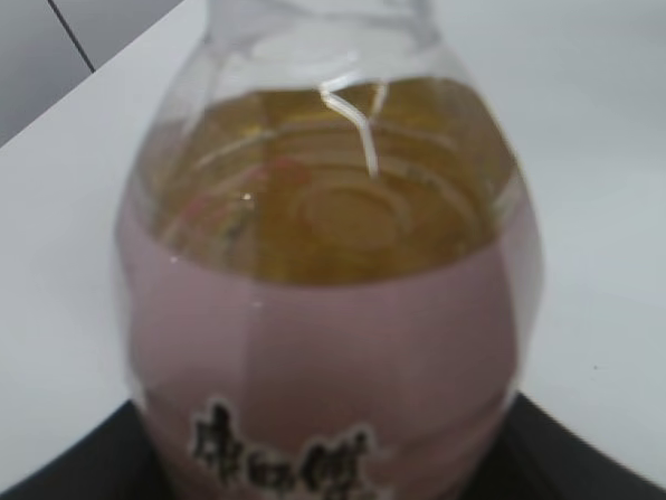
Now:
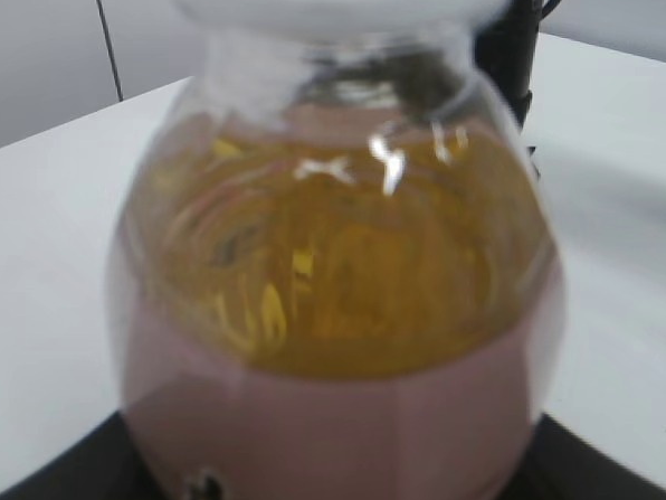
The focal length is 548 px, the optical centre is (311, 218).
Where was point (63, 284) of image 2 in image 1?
[94, 263]
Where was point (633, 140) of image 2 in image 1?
out of view
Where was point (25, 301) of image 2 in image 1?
[65, 287]
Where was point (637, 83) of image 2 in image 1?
out of view
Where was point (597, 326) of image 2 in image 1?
[603, 164]
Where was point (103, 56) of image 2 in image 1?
[64, 29]
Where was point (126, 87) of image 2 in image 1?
[98, 53]
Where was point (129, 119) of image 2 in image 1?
[107, 86]
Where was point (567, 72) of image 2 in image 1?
out of view
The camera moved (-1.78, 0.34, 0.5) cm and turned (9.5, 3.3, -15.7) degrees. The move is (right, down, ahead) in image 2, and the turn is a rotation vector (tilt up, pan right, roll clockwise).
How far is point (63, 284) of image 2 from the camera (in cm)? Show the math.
In image 1: (94, 263)
Lens distortion: small
Corrected for the turn = (94, 263) rotated by (-9.5, -3.3, 15.7) degrees = (35, 289)
Disparity in x = 35 - 63 = -28 px
Pixels from centre = 35 - 311 = -276 px
Depth = (focal length * move right - pixels from centre * move ahead) / disparity = (548 * (-1.78) - (-276) * 0.5) / (-28) = (-975.44 - (-138)) / (-28) = -837.44 / (-28) = 29.9 cm
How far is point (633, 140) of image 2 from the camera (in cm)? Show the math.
In image 1: out of view, so can't triangulate
Depth by eye ≈ 41.9 cm
